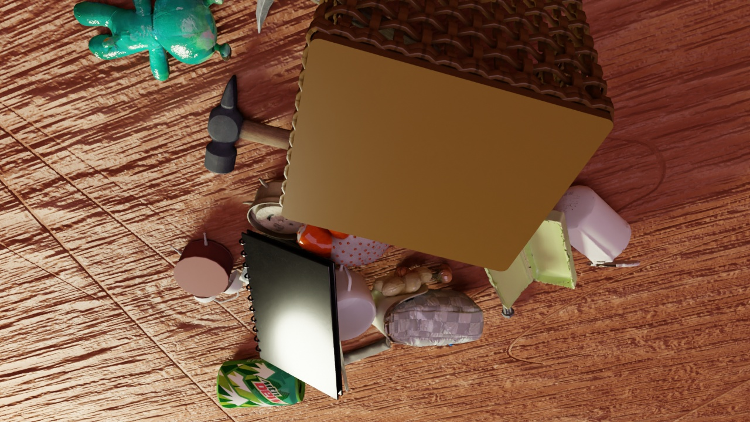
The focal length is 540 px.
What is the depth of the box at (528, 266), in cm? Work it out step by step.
Endpoints: (488, 280), (570, 243)
True size ~ 12.9 cm
Size in the image = sqrt((570 - 488)**2 + (280 - 243)**2) = 90 px
Depth = focal length * true size / size in the image = 540 * 12.9 / 90 = 77.4 cm
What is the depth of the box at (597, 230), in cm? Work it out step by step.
Endpoints: (561, 197), (620, 253)
True size ~ 11.7 cm
Size in the image = sqrt((620 - 561)**2 + (253 - 197)**2) = 81 px
Depth = focal length * true size / size in the image = 540 * 11.7 / 81 = 78.0 cm
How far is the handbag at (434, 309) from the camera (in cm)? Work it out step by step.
Endpoints: (373, 321), (483, 321)
True size ~ 17.3 cm
Size in the image = 483 - 373 = 110 px
Depth = focal length * true size / size in the image = 540 * 17.3 / 110 = 84.9 cm
